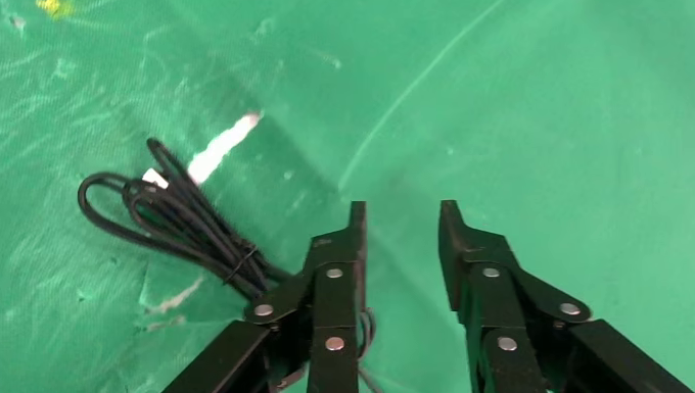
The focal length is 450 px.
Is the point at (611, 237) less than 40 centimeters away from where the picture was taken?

yes

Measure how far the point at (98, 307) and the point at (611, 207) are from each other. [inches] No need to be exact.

9 inches

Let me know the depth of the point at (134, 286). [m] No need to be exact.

0.18 meters

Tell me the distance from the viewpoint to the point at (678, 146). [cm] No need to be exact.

20 centimeters

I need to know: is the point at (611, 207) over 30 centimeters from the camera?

no

